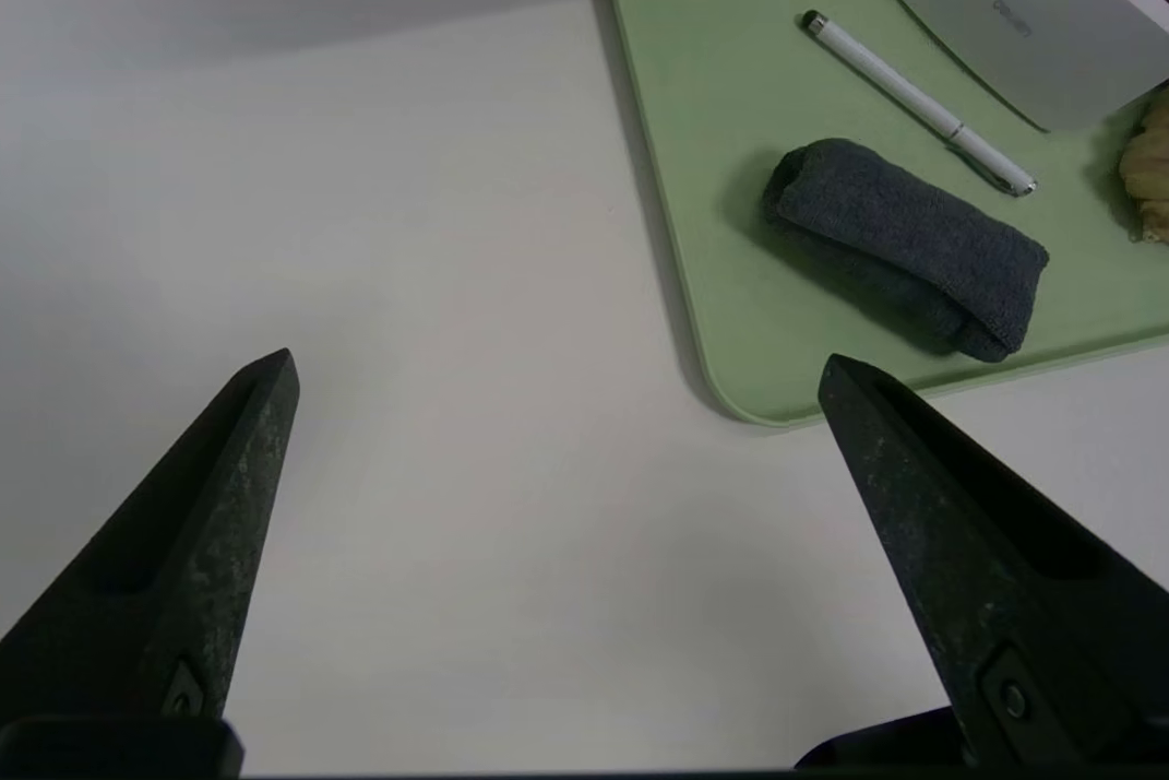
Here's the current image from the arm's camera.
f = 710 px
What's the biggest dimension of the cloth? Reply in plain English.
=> The physical length of the cloth comes to roughly 12.5 centimeters.
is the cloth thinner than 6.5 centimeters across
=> yes
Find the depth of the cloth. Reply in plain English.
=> In camera coordinates, the cloth has a depth of 28.9 centimeters.
